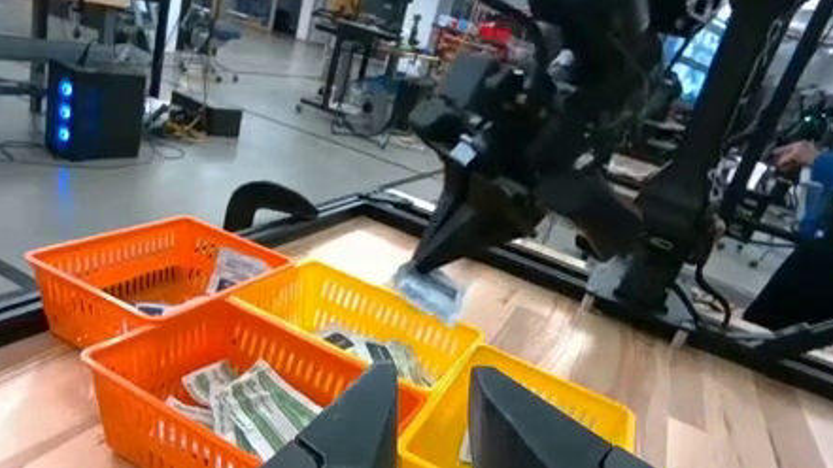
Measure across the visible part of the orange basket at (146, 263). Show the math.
Physical size ≈ 15.4 cm
Opposite edges: (44, 303), (241, 238)
Size in pixels = √((241 - 44)² + (303 - 238)²) = 207 px
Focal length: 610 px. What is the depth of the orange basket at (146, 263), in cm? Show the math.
Distance = focal length · physical size / size in pixels = 610 · 15.4 / 207 = 45.4 cm
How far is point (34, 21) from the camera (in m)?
2.787
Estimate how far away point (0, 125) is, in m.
2.991
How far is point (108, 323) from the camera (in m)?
0.372
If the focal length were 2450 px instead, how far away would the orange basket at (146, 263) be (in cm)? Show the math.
Distance = focal length · physical size / size in pixels = 2450 · 15.4 / 207 = 182.3 cm
